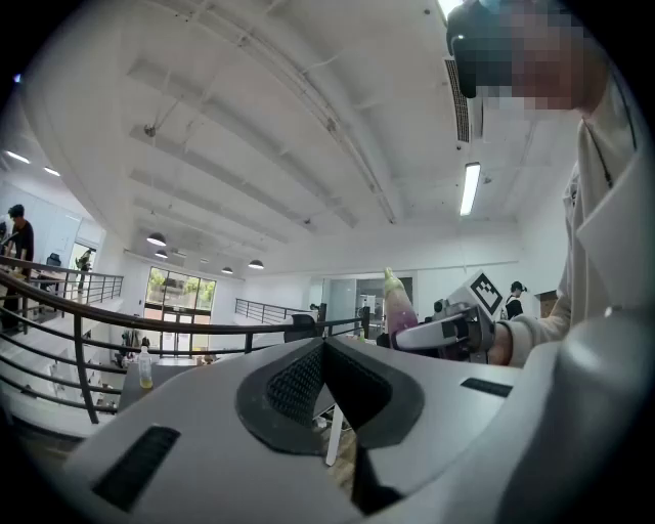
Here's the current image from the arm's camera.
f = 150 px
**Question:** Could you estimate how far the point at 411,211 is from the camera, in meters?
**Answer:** 3.322 meters

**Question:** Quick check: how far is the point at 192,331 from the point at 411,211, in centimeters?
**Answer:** 429.1 centimeters

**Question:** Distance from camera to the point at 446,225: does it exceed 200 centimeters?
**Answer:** yep

